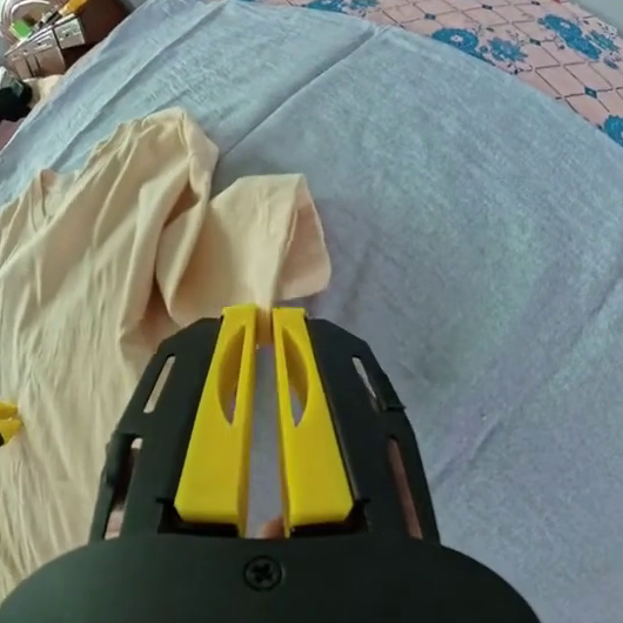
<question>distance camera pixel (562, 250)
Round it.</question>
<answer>20 cm, roughly.</answer>
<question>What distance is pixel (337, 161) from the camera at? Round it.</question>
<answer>26 cm from the camera.</answer>
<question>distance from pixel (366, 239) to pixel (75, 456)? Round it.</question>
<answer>They're about 33 cm apart.</answer>
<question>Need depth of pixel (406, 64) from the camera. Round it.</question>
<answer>Depth: 27 cm.</answer>
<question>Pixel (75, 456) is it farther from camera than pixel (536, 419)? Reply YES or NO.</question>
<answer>YES</answer>
